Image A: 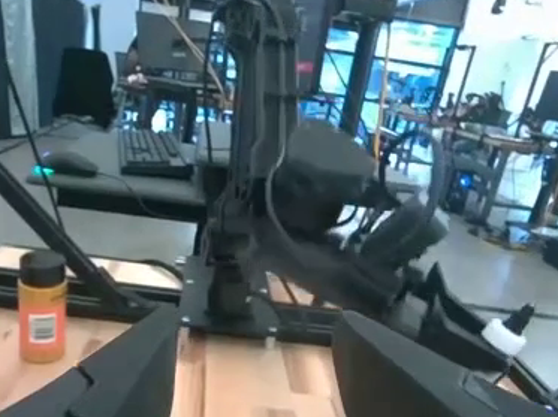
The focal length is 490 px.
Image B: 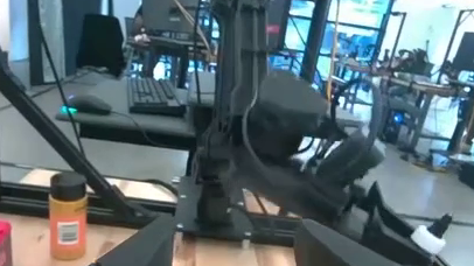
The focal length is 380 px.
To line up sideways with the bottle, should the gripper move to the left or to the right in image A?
left
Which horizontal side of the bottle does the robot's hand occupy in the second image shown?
right
